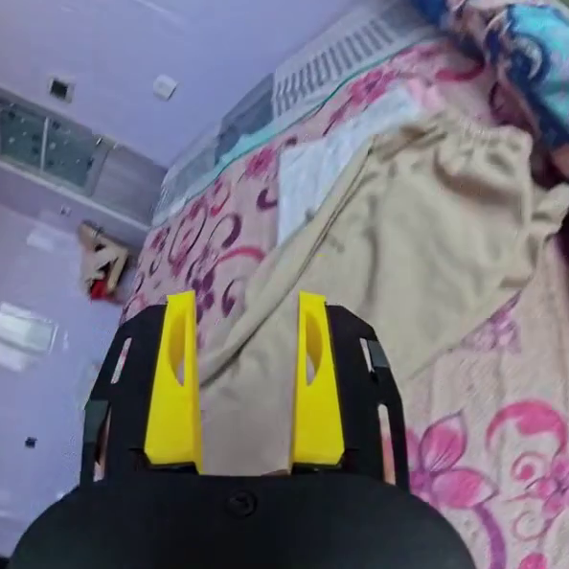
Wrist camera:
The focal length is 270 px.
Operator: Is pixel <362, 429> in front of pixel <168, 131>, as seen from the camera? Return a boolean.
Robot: True
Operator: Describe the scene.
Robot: A black gripper with yellow fingers is held over a bed covered by a pink floral sheet. Beige pants are spread out on the bed, with a pale cloth beside them and a colorful patterned fabric in the upper right corner. A pale purple wall is on the left, and the view is tilted.
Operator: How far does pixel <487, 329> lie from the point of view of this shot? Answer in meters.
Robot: 0.202 m.
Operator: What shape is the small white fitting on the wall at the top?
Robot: Roughly square.
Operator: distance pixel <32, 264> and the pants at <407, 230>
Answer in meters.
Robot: 2.843 m.
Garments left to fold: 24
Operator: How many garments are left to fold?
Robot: 24 garments.
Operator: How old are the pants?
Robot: I can't tell their age from a photo.
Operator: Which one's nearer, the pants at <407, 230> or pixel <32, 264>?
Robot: The pants at <407, 230>.
